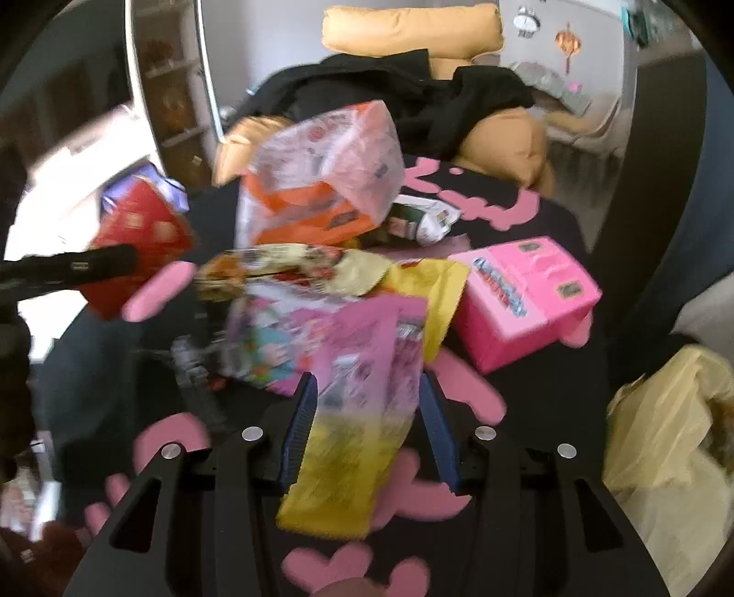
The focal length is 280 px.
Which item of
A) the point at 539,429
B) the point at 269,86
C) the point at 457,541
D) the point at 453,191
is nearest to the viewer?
the point at 457,541

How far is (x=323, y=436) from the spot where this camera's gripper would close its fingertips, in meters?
0.032

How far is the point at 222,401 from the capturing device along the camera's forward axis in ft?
0.529

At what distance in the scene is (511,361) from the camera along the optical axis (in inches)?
7.04

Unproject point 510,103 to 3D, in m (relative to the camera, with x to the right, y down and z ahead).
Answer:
(0.259, -0.373, 0.365)

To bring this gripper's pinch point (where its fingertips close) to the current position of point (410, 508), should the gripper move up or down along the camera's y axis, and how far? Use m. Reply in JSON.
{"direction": "down", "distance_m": 0.068}

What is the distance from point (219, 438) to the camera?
0.471ft

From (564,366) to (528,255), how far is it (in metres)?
0.089

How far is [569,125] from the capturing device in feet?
4.089

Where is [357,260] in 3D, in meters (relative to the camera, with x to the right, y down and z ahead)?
(-0.007, -0.032, 0.184)

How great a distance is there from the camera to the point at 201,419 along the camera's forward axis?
0.152 m

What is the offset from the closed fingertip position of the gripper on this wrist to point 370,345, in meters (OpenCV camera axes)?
(0.000, -0.019, 0.005)

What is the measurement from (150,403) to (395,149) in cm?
25.5

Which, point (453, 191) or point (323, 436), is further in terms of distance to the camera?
point (453, 191)

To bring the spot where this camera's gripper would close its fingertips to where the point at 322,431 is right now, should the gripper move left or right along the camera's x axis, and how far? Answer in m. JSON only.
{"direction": "left", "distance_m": 0.022}

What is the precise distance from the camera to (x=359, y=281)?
17.9cm

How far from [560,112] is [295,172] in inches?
89.16

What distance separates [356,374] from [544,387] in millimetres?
135

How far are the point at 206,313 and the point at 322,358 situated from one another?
13.2 cm

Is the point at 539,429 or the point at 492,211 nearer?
the point at 539,429

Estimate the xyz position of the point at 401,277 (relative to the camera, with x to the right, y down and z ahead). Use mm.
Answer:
(22, -21, 186)

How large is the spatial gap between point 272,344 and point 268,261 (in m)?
0.066

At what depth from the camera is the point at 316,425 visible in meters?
0.122

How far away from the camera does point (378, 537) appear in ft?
0.365

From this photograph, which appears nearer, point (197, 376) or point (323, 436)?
point (323, 436)

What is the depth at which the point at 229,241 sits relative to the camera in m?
0.277

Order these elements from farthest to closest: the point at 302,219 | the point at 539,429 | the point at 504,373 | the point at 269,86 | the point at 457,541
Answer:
the point at 269,86 > the point at 302,219 > the point at 504,373 > the point at 539,429 > the point at 457,541
